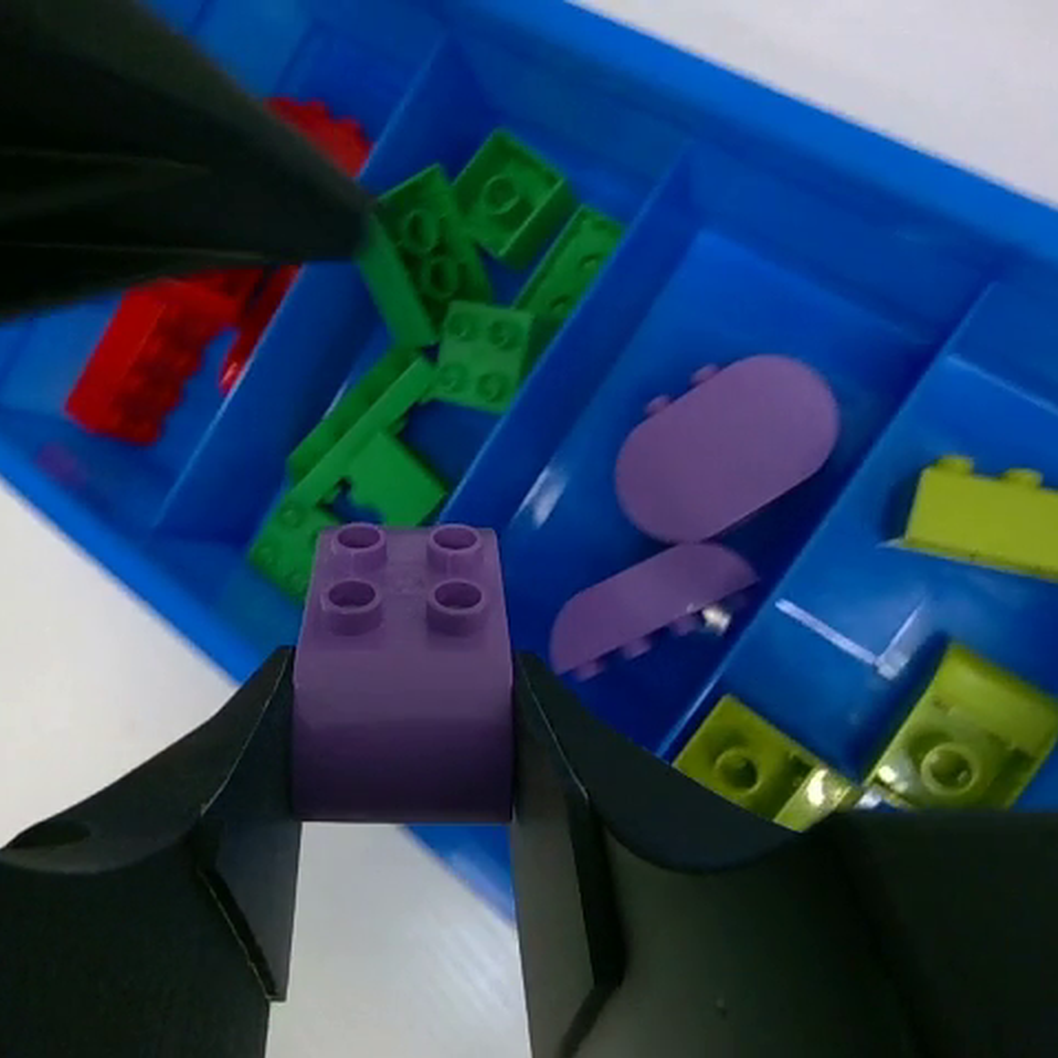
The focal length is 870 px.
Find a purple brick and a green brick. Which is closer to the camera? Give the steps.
Purple brick: pixel (400, 718), depth ≈ 11.9 cm
Green brick: pixel (515, 199), depth ≈ 27.8 cm
Comparison: 11.9 < 27.8
Answer: purple brick
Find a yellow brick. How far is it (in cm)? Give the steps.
Position in the image: (1010, 524)
Opposite edges: (1005, 569), (1025, 469)
Size in the image = sqrt((1025 - 1005)^2 + (569 - 469)^2) = 102 px
Physical size ≈ 2.7 cm
Depth = focal length * physical size / size in the image = 870 * 2.7 / 102 = 23.0 cm
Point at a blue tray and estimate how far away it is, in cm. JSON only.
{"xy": [946, 299], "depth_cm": 22.4}
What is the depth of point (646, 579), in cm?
24.9
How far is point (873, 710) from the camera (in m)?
0.254
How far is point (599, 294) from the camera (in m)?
0.242
